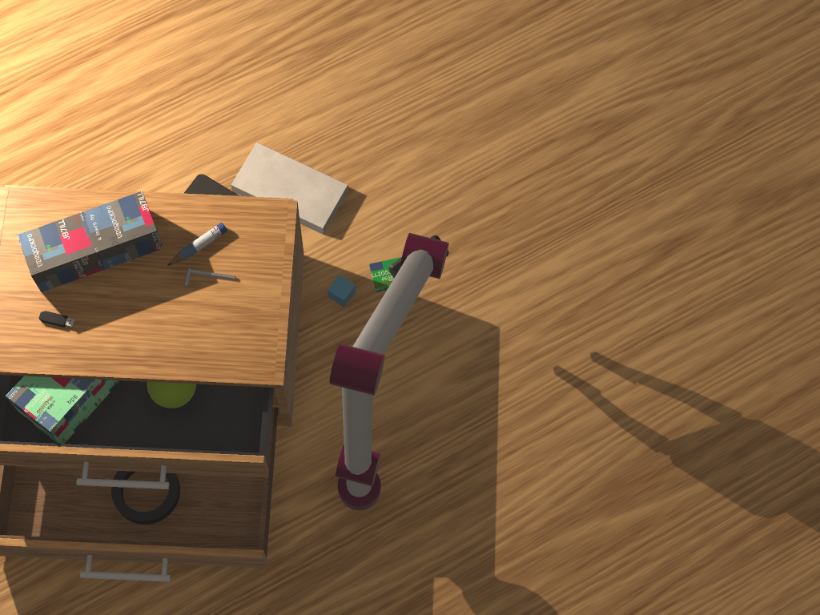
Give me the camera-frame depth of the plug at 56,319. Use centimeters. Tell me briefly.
The plug at 56,319 sits about 218cm away.

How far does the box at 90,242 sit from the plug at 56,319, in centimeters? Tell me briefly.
That's roughly 13cm.

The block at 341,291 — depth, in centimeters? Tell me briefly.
Approximately 241cm.

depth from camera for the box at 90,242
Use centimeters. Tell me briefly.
Roughly 216cm.

